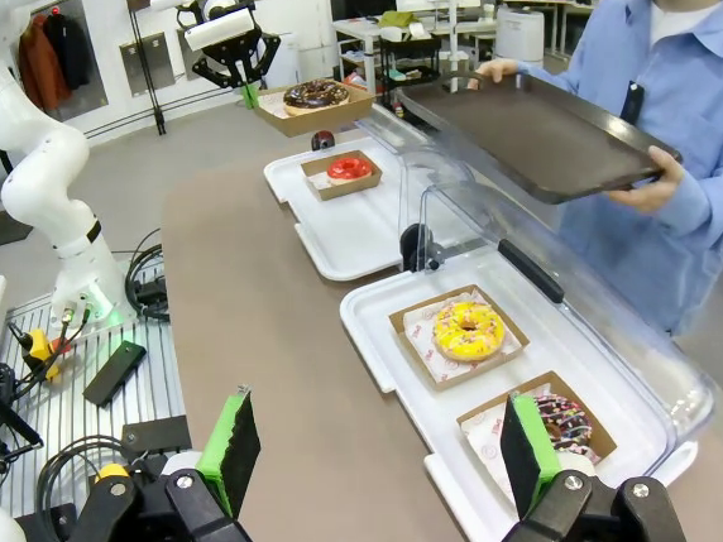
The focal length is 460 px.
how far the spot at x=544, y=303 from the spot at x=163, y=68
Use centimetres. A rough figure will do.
Around 432 cm, point to point.
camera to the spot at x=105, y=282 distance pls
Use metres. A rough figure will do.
Roughly 0.88 m.
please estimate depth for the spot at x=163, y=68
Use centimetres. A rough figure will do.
Its depth is about 381 cm.
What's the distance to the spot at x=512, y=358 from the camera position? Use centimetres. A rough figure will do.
Around 56 cm.
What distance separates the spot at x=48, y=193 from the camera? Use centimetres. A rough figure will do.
The spot at x=48, y=193 sits about 69 cm away.
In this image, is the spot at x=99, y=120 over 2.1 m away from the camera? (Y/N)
Y.
